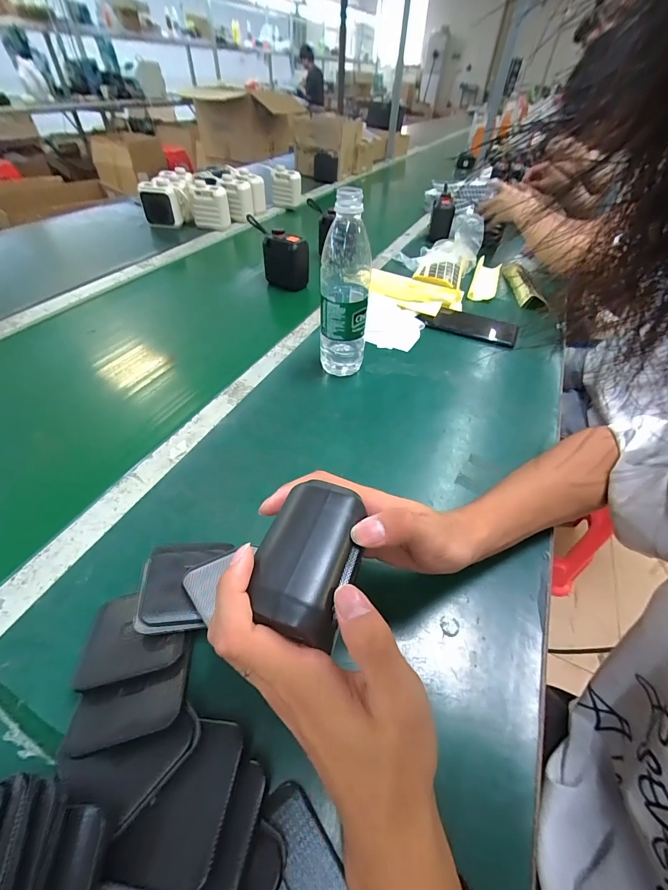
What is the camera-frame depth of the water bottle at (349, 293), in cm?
46.8
